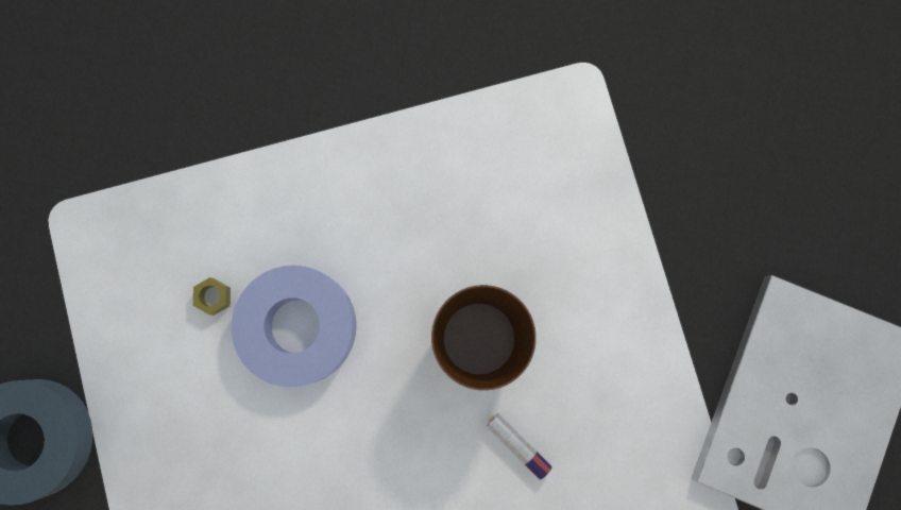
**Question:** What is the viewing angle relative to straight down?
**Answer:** 7°

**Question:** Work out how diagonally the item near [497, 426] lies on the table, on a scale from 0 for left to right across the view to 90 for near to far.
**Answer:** 45°

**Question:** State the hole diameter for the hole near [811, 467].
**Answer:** 2.2 cm

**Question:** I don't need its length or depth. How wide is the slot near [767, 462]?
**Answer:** 0.8 cm

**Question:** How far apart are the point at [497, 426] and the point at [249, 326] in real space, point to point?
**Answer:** 15.5 cm

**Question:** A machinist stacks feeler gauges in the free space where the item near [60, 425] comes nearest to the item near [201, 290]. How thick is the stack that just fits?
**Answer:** 8.7 cm

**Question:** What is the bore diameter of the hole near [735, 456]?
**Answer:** 1.0 cm

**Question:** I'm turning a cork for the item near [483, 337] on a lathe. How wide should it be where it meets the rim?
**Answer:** 5.2 cm

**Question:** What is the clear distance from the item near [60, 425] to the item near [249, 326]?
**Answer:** 9.8 cm

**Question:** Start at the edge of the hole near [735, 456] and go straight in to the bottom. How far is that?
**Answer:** 0.7 cm

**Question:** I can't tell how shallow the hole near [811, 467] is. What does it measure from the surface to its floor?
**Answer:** 0.4 cm

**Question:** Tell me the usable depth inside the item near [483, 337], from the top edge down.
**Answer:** 6.3 cm

